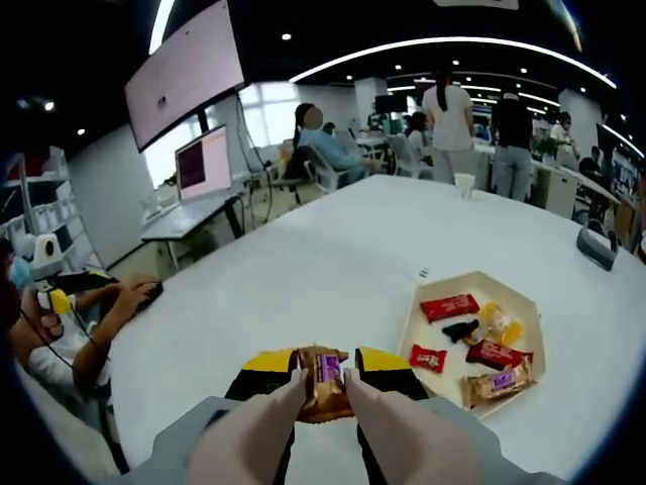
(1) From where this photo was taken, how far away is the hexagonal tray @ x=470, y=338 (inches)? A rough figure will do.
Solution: 8 inches.
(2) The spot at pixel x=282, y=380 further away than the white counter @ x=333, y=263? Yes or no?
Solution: No.
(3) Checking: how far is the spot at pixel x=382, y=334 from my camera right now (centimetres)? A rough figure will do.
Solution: 26 centimetres.
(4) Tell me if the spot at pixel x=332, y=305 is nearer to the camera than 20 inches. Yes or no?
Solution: Yes.
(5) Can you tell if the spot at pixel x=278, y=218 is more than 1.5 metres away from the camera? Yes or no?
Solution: No.
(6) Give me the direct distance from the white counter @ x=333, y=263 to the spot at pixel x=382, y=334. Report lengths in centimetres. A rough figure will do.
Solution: 19 centimetres.
